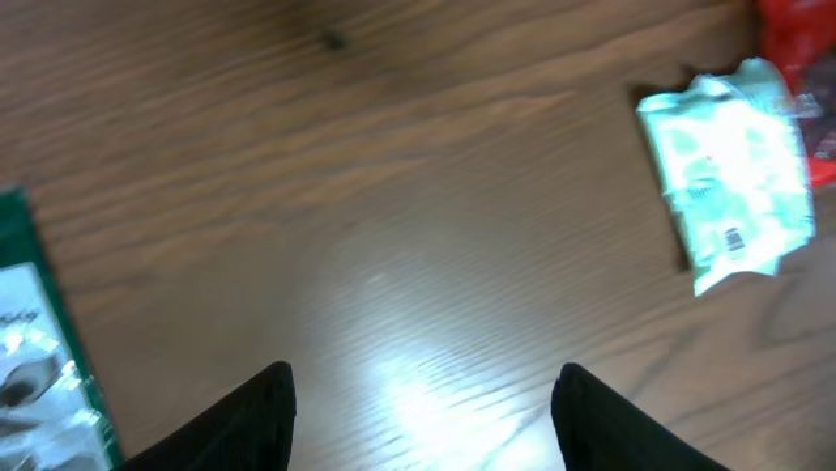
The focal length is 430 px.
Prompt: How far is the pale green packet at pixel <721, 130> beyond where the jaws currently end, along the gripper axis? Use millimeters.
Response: 181 millimeters

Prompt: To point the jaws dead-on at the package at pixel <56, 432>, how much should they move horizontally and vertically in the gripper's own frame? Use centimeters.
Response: left by 19.9 centimeters; down by 12.5 centimeters

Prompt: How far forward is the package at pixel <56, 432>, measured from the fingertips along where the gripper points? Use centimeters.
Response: 8.8 centimeters

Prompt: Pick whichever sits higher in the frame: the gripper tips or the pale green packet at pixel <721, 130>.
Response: the pale green packet at pixel <721, 130>

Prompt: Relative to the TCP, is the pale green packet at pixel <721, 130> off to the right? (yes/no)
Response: yes

